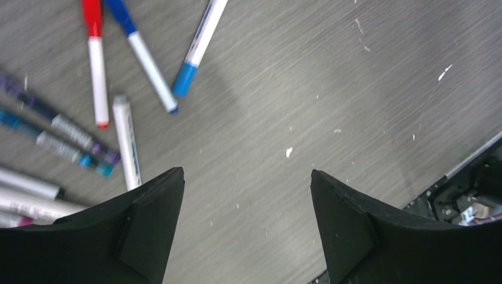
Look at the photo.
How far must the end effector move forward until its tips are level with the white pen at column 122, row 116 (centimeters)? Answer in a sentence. Moving straight along its axis, the tool tip reaches the level of the white pen at column 122, row 116 after 7.3 centimeters.
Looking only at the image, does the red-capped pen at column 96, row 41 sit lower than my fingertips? No.
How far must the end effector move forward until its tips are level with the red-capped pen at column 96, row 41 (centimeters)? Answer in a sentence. Moving straight along its axis, the tool tip reaches the level of the red-capped pen at column 96, row 41 after 10.3 centimeters.
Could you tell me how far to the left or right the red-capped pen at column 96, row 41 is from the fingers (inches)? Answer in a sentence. The off-center distance of the red-capped pen at column 96, row 41 from the gripper centerline is 4.6 inches to the left.
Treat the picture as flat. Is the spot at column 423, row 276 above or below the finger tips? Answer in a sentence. The spot at column 423, row 276 appears below the finger tips in the picture.
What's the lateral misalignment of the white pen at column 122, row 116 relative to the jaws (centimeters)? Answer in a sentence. With respect to the gripper tips, the lateral displacement of the white pen at column 122, row 116 is 10.5 centimeters to the left.
